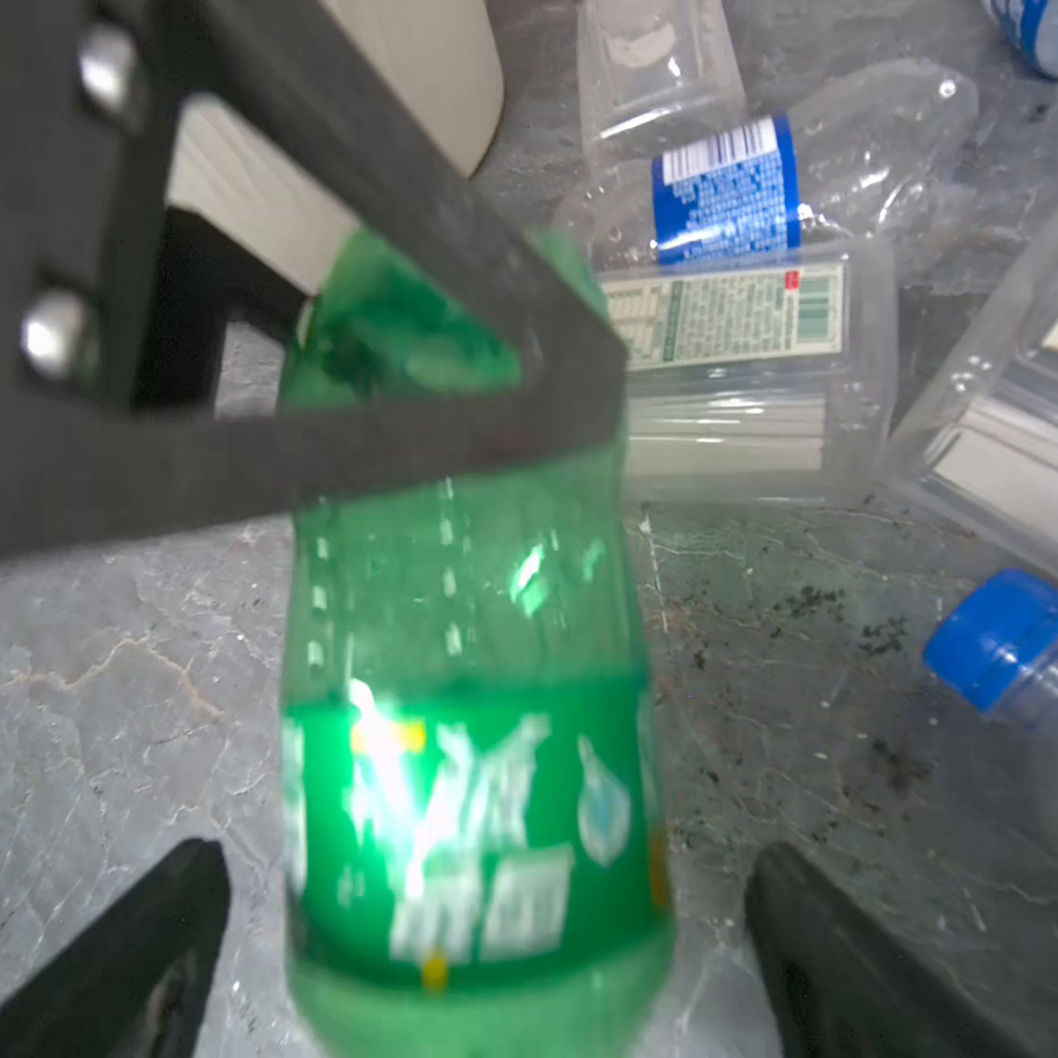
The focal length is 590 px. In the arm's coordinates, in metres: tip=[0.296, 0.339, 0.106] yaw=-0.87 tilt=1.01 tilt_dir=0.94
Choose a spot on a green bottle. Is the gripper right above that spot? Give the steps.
Green bottle: pixel (473, 817)
Where the gripper would land: (480, 867)
Gap right in the picture ≈ 0.011 m
Gap up in the picture ≈ 0.005 m
Picture right, in the arm's axes = (cos(yaw), sin(yaw)) = (cos(-0.87), sin(-0.87)) = (0.645, -0.764)
Picture up, in the arm's axes = (-sin(yaw), cos(yaw)) = (0.764, 0.645)
Move = gap right × picture right + gap up × picture up = 0.011 × (0.645, -0.764) + 0.005 × (0.764, 0.645) = (0.011, -0.005) m
Target = tip + move = (0.296, 0.339) + (0.011, -0.005) = (0.307, 0.334) m
Distance to move = √(0.011² + (-0.005)²) = 0.012 m
Lined up (within 0.02 m)? 0.012 < 0.02, so yes
